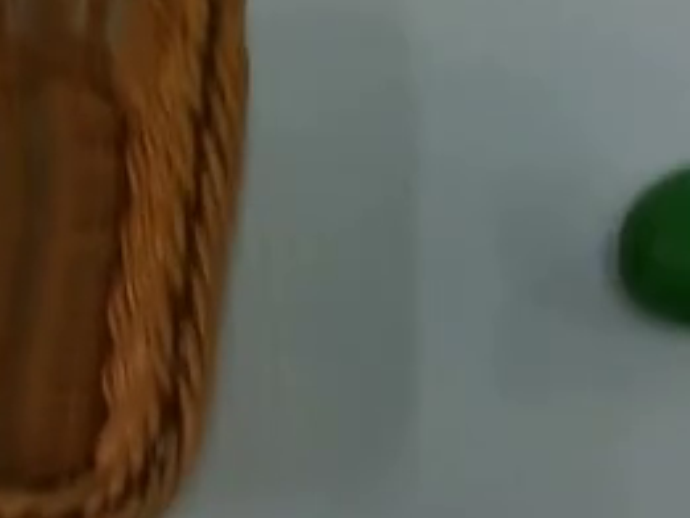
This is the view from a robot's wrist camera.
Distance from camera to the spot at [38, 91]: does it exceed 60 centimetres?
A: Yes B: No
B
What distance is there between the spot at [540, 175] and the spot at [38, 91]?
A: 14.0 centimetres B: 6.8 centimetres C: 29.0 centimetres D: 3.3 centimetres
A
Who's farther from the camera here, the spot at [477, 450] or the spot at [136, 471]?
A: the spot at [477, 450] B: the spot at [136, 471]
A
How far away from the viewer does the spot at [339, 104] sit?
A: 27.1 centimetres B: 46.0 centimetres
B
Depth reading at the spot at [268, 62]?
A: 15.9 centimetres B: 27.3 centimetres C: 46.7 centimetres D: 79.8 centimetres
C
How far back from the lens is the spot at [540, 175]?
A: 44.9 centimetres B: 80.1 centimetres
A
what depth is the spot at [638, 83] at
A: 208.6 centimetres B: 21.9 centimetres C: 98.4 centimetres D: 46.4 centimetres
D
